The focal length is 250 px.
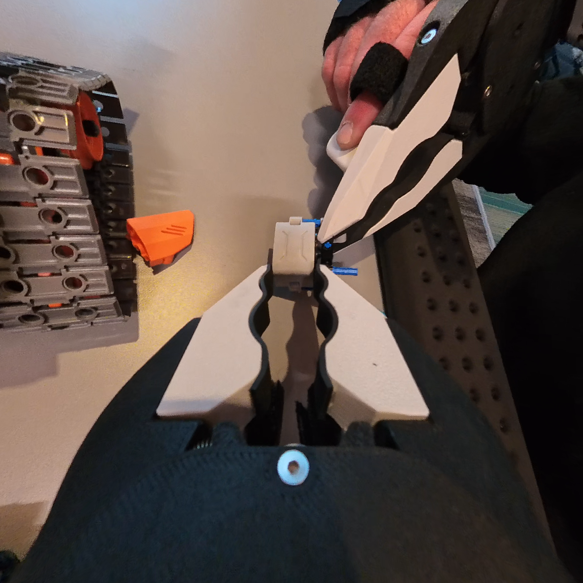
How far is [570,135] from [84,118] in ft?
1.313

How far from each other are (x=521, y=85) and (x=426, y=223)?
0.094 metres

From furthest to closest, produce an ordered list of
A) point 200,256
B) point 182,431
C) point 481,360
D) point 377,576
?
point 481,360 → point 200,256 → point 182,431 → point 377,576

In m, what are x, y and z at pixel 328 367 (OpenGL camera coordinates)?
(0.011, -0.022, -0.074)

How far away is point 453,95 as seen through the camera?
0.126m

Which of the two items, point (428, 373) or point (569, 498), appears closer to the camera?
point (428, 373)

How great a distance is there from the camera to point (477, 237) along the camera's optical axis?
158.7cm

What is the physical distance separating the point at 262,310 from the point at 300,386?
0.258 feet

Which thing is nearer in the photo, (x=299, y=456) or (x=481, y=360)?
(x=299, y=456)

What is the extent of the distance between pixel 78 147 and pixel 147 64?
0.373ft

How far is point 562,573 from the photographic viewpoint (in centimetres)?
4.0

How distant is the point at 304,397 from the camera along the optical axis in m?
0.156

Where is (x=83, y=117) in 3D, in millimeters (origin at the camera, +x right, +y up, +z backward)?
(-109, 91, -136)

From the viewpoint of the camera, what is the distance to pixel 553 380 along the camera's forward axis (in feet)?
0.623

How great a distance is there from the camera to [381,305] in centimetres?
19.8

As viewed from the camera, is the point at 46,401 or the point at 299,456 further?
the point at 46,401

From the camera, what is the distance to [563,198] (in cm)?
23.2

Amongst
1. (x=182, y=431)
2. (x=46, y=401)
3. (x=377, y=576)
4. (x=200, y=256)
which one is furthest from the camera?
(x=200, y=256)

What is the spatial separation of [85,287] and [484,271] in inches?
13.07

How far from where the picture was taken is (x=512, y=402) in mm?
188

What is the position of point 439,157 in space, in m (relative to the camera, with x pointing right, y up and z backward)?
(0.089, 0.080, -0.150)

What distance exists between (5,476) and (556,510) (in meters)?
0.331

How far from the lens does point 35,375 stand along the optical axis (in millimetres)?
117
